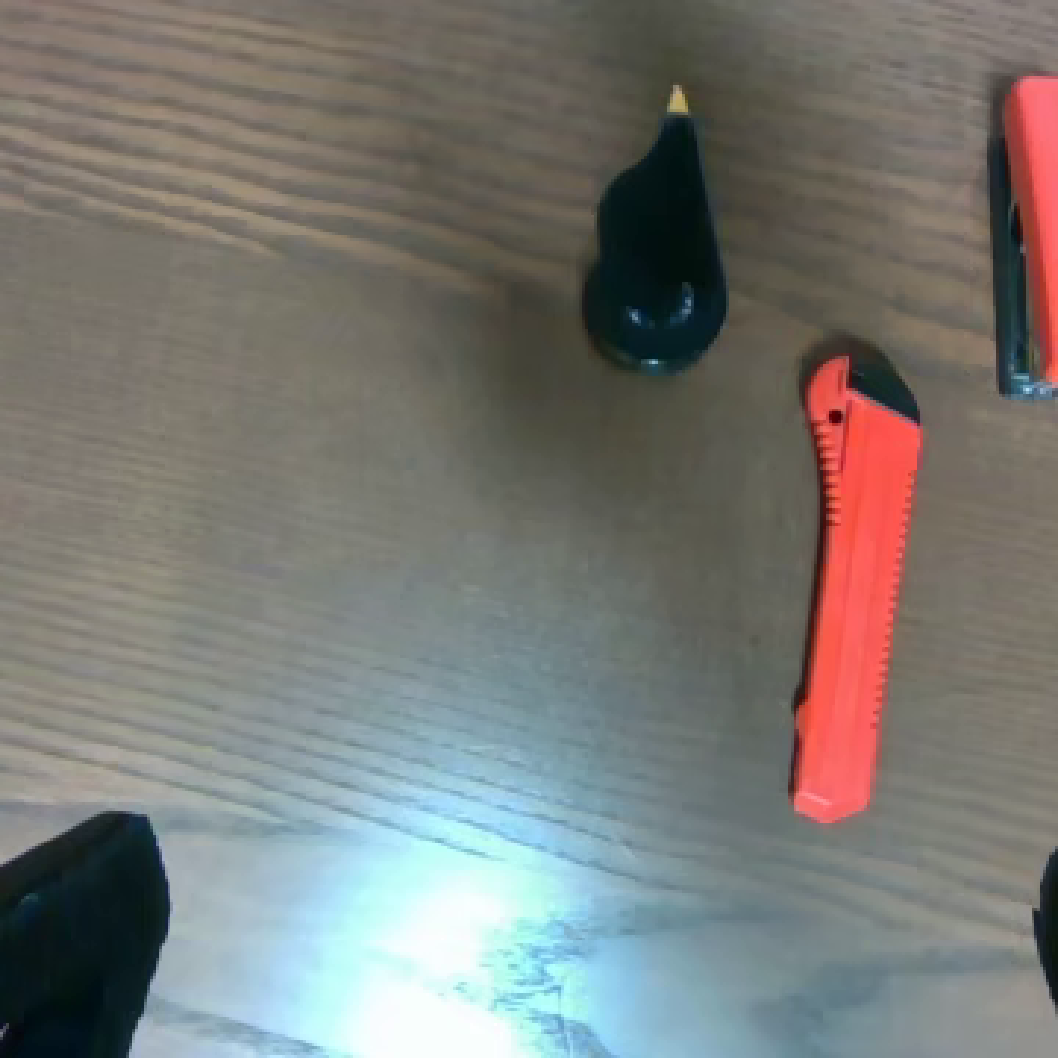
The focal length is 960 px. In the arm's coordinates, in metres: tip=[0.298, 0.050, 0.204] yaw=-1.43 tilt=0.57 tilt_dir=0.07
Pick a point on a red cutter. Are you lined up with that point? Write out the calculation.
Red cutter: at (859, 401)
Spot straight below the gripper: (560, 705)
Error right in the picture: about 0.095 m
Error up in the picture: about 0.099 m
Picture right, in the arm's axes = (cos(yaw), sin(yaw)) = (cos(-1.43), sin(-1.43)) = (0.140, -0.990)
Picture up, in the arm's axes = (-sin(yaw), cos(yaw)) = (0.990, 0.140)
Move = error right * picture right + error up * picture up = 0.095 * (0.140, -0.990) + 0.099 * (0.990, 0.140) = (0.111, -0.080) m
New position = tip + move = (0.298, 0.050) + (0.111, -0.080) = (0.409, -0.030) m
Length of the move = sqrt(0.111^2 + (-0.080)^2) = 0.137 m
Lined up (within 0.02 m)? 0.137 >= 0.02, so no
